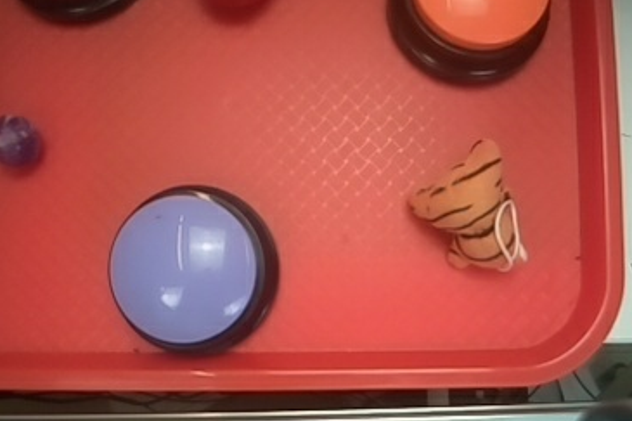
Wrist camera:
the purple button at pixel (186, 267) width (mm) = 75
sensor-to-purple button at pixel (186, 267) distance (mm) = 262
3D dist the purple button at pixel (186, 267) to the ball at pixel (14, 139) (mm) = 112
